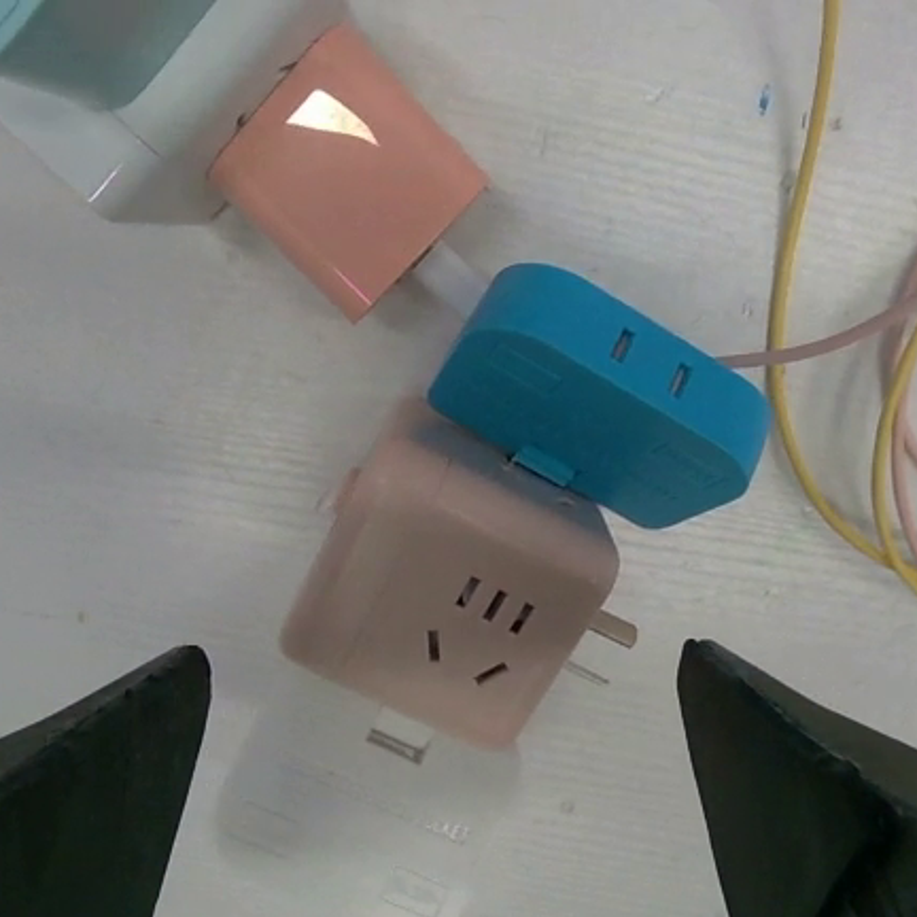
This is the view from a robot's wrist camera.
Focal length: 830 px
Input: Set the gripper width for the socket at [461, 578]: how wide is it?
Output: about 5.6 cm
Input: Sanity check: how long is the blue plug at [565, 376] really?
Output: about 6.3 cm
